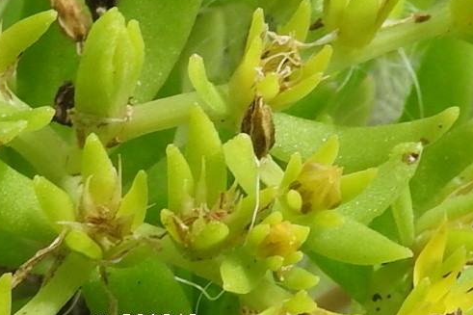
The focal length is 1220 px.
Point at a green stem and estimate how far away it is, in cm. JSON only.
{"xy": [182, 103], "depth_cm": 7.2}
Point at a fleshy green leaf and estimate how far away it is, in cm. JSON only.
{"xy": [356, 139], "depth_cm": 7.5}
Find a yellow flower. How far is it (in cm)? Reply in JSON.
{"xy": [319, 186], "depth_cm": 6.8}
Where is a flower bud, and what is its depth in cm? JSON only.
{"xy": [109, 66], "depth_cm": 6.9}
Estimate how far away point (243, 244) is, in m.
0.07
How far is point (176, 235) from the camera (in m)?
0.07
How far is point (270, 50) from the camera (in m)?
0.07
